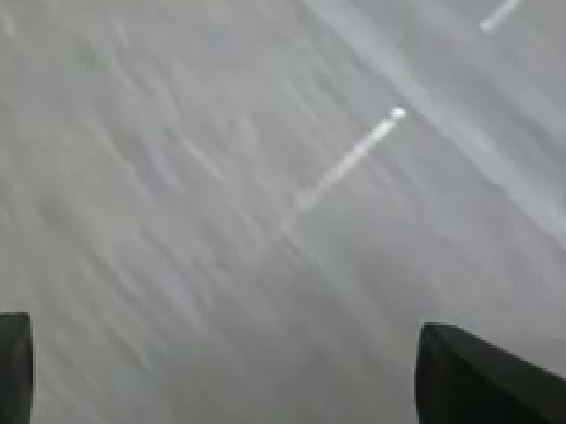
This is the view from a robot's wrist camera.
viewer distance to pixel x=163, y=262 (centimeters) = 19.2
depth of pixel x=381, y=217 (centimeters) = 18.9
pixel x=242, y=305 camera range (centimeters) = 18.9
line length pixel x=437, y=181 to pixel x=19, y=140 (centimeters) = 10.0
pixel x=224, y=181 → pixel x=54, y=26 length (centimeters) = 5.9
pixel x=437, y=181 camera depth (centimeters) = 18.9
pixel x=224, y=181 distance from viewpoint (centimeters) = 19.3
